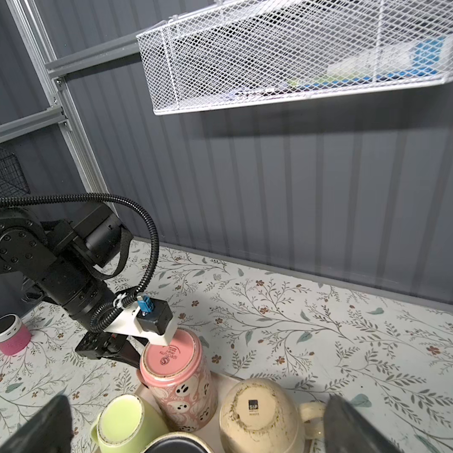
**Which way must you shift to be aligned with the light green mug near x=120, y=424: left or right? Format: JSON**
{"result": "left"}

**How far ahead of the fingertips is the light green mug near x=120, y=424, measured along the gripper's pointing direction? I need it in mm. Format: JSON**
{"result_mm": 150}

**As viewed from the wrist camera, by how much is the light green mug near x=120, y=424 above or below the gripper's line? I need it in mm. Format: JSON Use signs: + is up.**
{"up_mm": -233}

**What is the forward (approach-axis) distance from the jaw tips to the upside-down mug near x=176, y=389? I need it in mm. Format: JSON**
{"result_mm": 184}

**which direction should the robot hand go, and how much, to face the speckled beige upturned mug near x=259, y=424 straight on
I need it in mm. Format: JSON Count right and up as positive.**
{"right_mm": 63, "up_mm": -207}

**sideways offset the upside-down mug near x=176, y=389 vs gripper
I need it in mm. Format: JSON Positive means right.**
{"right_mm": -32}

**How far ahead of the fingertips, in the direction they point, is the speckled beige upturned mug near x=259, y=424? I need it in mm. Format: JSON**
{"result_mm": 134}

